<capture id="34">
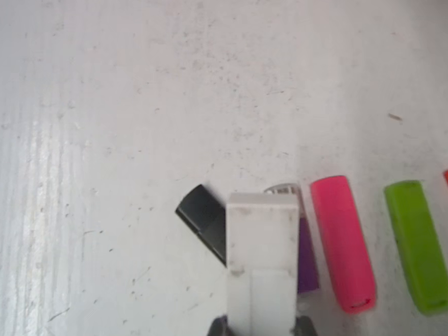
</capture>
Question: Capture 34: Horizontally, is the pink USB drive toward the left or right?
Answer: Right.

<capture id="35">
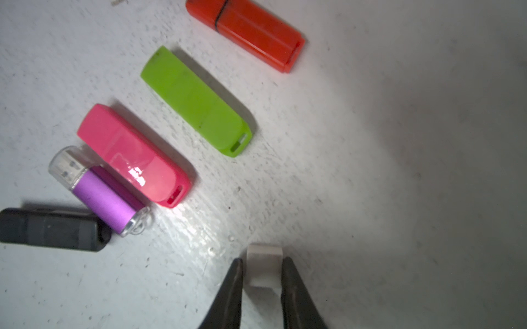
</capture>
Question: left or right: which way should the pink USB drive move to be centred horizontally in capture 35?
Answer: Right.

